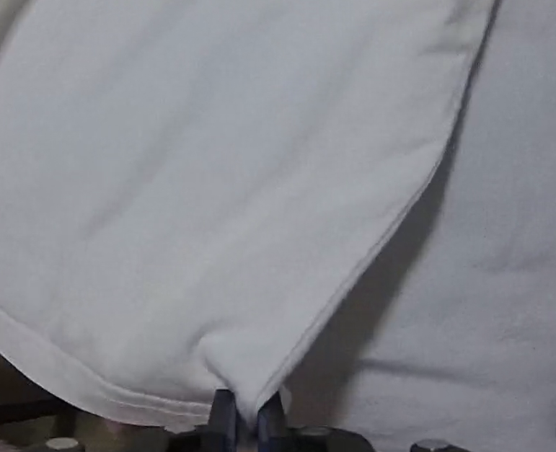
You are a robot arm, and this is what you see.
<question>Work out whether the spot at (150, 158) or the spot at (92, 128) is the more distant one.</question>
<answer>The spot at (92, 128)</answer>
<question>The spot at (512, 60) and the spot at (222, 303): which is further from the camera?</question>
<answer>The spot at (512, 60)</answer>
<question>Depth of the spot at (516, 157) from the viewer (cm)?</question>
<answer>Approx. 20 cm</answer>
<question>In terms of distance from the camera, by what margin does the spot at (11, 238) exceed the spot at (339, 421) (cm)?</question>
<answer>Approx. 4 cm</answer>
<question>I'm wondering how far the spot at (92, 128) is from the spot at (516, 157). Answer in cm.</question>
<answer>Approx. 19 cm</answer>
